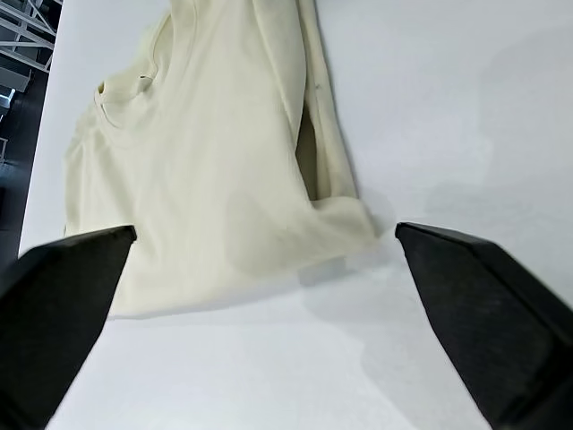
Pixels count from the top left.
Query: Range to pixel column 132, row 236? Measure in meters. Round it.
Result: Around 0.10 meters.
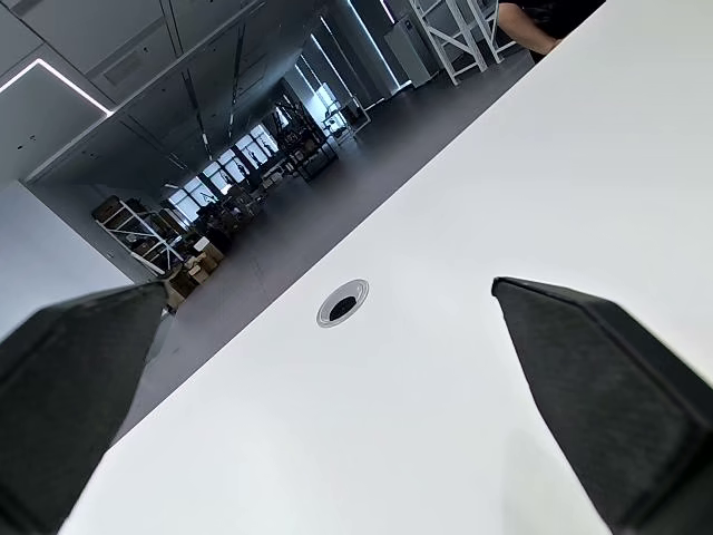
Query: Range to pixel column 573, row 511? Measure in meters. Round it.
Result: Around 0.12 meters.
